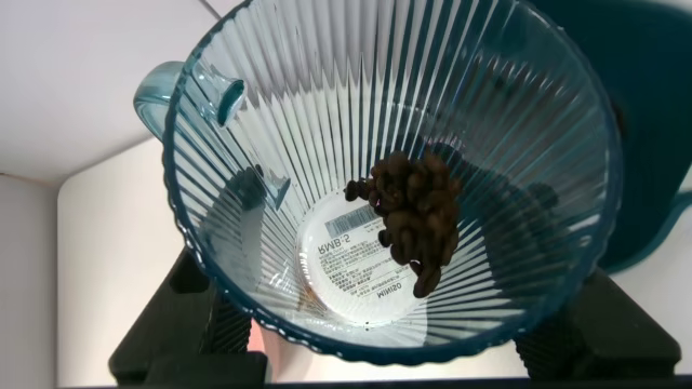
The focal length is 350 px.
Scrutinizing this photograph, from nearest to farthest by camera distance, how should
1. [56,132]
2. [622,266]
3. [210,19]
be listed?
[622,266], [210,19], [56,132]

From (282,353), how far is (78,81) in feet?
1.204

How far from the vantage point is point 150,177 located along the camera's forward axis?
0.479 metres

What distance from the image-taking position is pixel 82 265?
0.485 meters

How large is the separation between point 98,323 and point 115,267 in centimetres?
7.3

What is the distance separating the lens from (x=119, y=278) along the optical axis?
457mm

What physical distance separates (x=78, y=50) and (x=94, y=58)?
1.5 cm

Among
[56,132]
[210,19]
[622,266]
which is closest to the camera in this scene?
[622,266]

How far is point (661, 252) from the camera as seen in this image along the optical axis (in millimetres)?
267

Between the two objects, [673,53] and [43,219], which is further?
[43,219]

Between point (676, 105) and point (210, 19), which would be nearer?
point (676, 105)

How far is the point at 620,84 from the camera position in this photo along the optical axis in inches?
10.51

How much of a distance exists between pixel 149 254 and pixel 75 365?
174 mm

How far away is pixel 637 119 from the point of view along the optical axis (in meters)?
0.253

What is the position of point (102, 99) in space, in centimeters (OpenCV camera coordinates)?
(-28.2, -11.1, 41.2)

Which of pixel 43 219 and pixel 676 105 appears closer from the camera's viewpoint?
pixel 676 105

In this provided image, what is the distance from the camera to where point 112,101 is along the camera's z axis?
418 mm

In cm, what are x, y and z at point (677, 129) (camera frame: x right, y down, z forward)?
(21.9, -4.2, 22.4)

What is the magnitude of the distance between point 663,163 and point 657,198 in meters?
0.025

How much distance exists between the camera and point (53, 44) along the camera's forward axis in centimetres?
33.2

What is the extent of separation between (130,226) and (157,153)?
0.105m

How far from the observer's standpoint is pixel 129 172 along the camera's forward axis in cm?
49.5

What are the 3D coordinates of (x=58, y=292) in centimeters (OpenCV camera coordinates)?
(-39.6, 14.0, 48.8)
